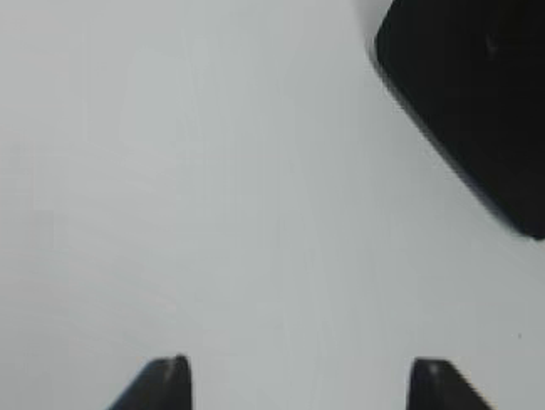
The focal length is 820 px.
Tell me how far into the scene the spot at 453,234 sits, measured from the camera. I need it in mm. approx. 391 mm
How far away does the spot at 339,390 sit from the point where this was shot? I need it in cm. approx. 34.2 cm
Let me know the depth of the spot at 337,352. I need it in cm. approx. 35.1 cm
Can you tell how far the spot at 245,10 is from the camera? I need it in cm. approx. 47.3 cm
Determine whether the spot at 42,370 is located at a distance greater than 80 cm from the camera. no
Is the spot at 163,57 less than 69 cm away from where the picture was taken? yes
